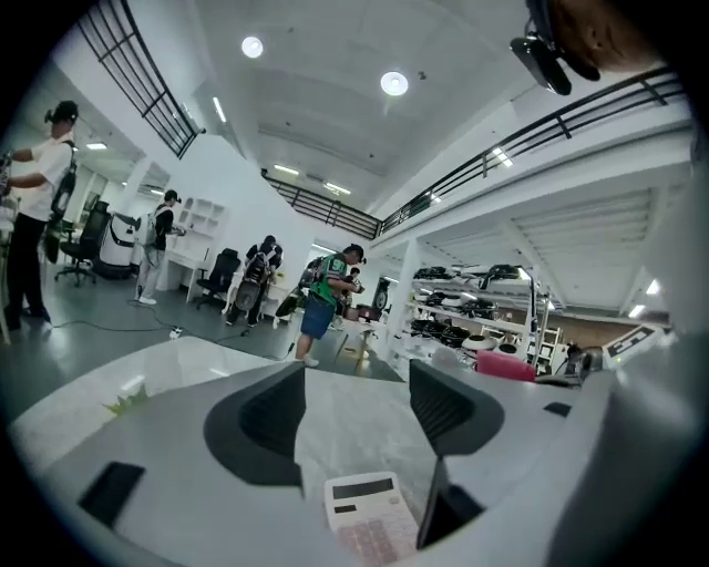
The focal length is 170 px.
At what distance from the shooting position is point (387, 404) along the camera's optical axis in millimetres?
460

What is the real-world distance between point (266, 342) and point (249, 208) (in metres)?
2.529

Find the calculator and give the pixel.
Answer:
(370,521)

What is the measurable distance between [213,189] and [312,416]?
3.998 m

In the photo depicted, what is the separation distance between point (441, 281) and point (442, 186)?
1.856 metres

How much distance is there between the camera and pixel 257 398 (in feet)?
0.163

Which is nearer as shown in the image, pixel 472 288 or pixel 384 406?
pixel 384 406

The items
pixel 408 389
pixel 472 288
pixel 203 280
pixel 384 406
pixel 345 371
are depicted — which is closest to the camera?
pixel 384 406

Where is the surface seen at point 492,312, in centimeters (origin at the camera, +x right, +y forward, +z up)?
(146.6, 153.1, -34.3)

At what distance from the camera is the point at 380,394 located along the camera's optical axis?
514 mm

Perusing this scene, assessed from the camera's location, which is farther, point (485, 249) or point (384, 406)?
point (485, 249)

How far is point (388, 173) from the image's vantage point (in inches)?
203.08

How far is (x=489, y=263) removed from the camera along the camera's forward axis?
324.1 cm

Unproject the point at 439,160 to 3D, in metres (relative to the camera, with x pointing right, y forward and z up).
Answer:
(1.997, 3.365, 3.022)

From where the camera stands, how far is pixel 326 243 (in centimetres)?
475.5

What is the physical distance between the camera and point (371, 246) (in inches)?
201.85

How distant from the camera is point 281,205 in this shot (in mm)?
3067

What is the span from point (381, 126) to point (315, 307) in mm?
4838
